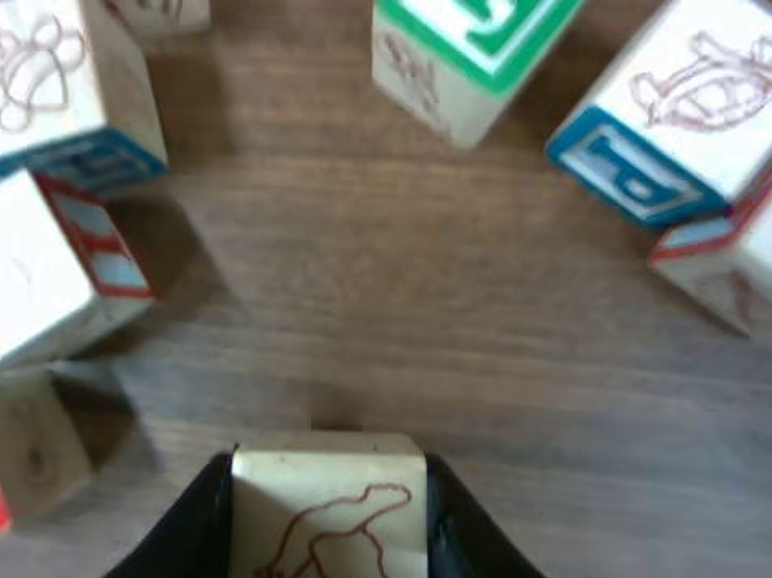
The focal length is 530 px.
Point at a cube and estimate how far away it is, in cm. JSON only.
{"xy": [721, 74], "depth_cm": 8.9}
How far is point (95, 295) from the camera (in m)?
0.097
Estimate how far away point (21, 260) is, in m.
0.096
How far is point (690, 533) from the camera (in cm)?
11.5
